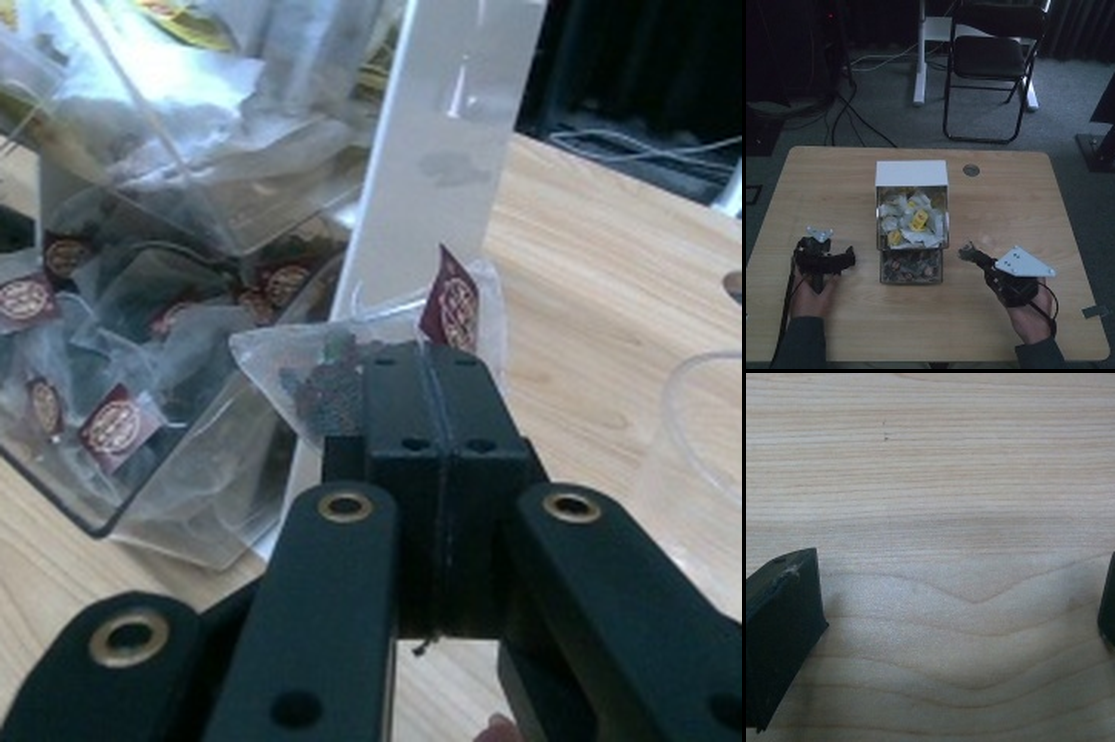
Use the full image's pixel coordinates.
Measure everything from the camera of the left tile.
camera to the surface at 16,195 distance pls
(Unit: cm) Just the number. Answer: 23.8
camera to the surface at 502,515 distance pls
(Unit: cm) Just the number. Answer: 8.0
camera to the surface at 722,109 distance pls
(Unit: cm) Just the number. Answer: 198.8
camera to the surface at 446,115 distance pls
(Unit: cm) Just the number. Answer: 19.0
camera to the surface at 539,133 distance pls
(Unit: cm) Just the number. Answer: 172.9
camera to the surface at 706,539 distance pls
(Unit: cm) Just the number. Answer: 18.5
